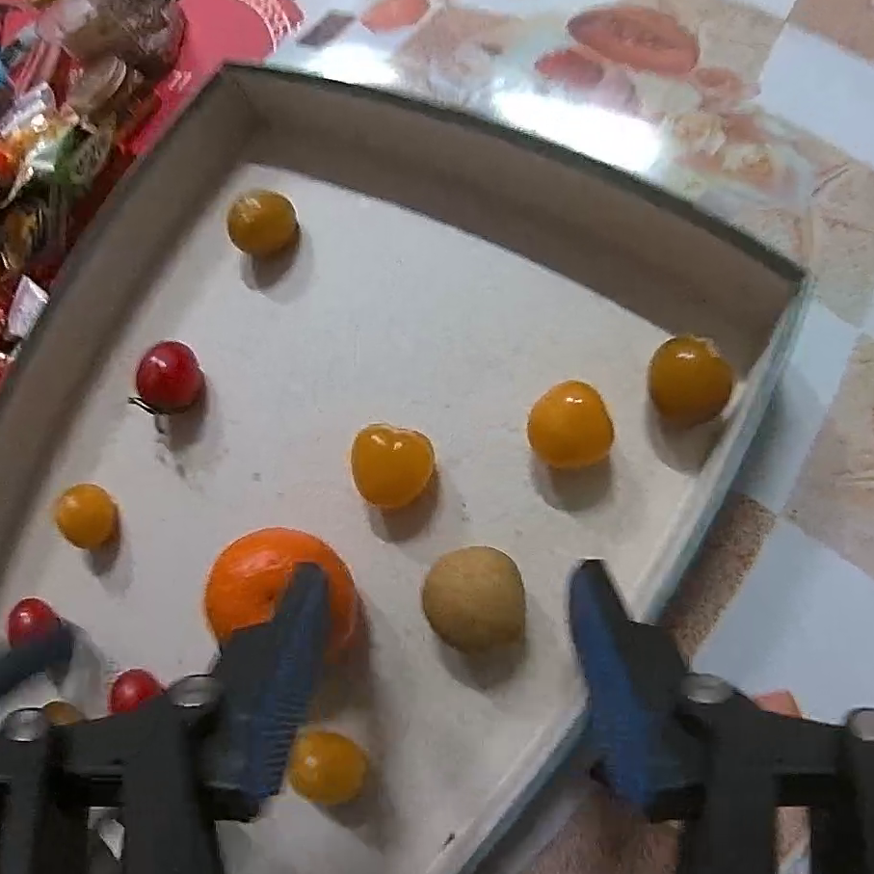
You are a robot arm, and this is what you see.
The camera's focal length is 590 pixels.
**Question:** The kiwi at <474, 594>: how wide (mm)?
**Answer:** 24 mm

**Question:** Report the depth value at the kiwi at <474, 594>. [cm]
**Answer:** 13.1 cm

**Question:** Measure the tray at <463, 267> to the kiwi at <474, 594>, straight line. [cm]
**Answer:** 9.6 cm

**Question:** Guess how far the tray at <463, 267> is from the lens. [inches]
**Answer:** 6.8 in

